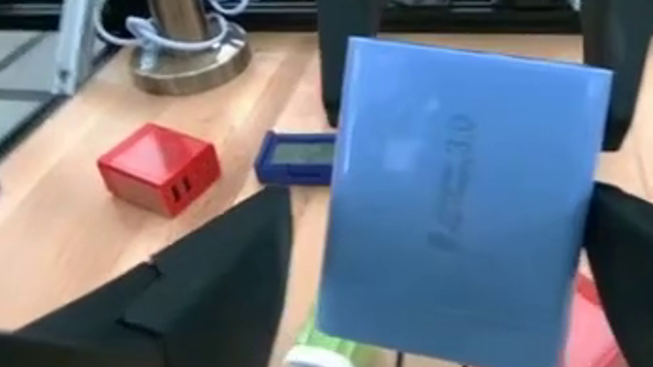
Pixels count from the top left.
Q: With pixel x growing to the right, is the x of the red charger block at (159, 168) minus the x of the light-blue charger at (473, 127) negative or positive?
A: negative
Q: To make the light-blue charger at (473, 127) as far from the camera as the red charger block at (159, 168), which way would the light-blue charger at (473, 127) need to move, toward the camera or away from the camera?
A: away from the camera
Q: From the camera's viewpoint, should the light-blue charger at (473, 127) be moved right or left to close the sideways gap to the red charger block at (159, 168)?
A: left
Q: Suppose the red charger block at (159, 168) were placed in the light-blue charger at (473, 127)'s spot. Would it appear smaller in the camera image than it does now?
A: no
